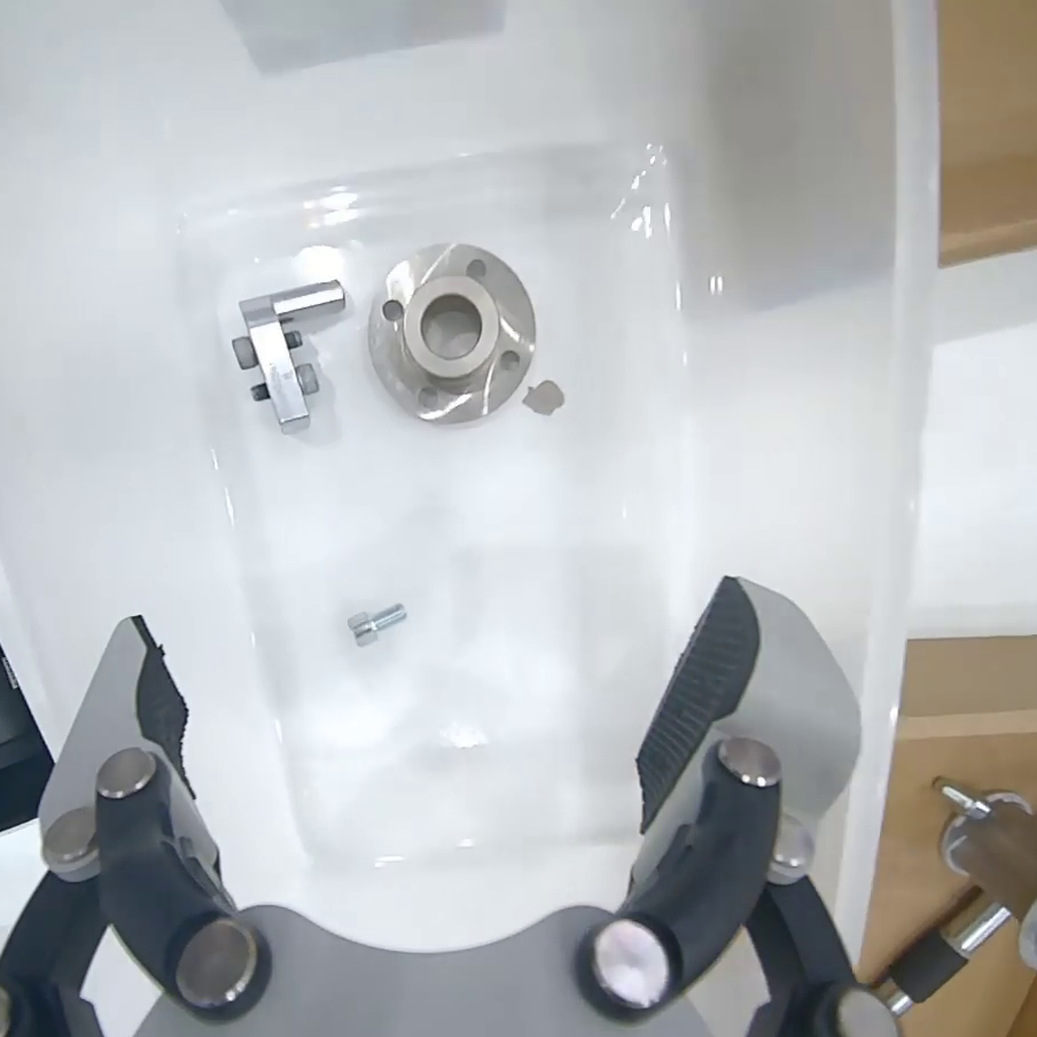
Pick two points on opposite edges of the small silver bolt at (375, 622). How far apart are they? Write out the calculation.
Physical size ~ 2.3 cm
Edges: (352, 634), (403, 609)
Apparent size = sqrt((403 - 352)**2 + (634 - 609)**2) = 57 px
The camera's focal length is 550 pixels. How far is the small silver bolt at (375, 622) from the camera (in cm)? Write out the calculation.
Depth = focal length * physical size / apparent size = 550 * 2.3 / 57 = 22.2 cm
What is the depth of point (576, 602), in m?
0.22
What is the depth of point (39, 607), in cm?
22.7
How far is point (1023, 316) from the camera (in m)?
0.18
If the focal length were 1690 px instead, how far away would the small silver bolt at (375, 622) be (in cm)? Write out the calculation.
Depth = focal length * physical size / apparent size = 1690 * 2.3 / 57 = 68.2 cm
